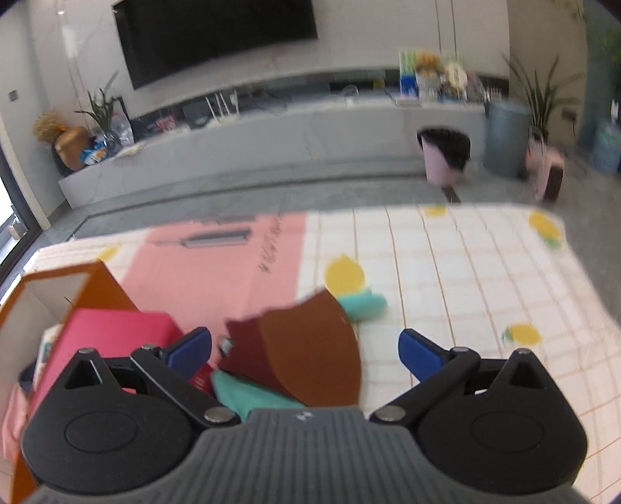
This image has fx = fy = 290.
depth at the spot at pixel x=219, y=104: 1.510 metres
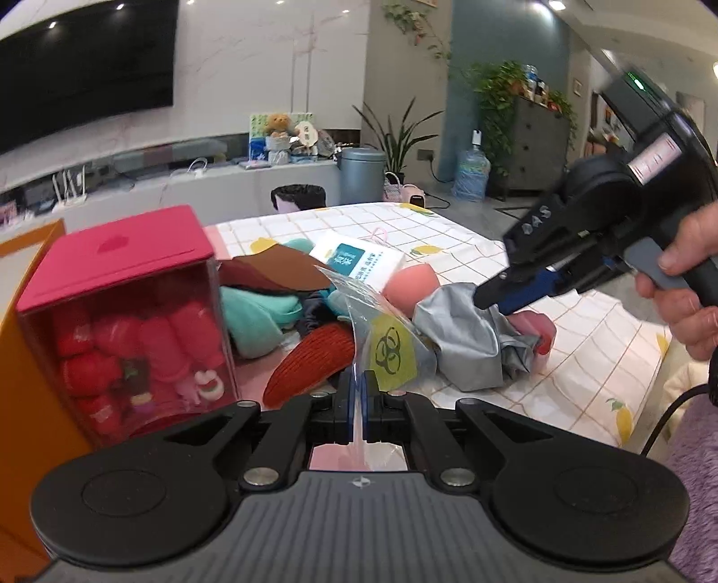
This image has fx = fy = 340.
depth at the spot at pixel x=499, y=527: 0.044 metres
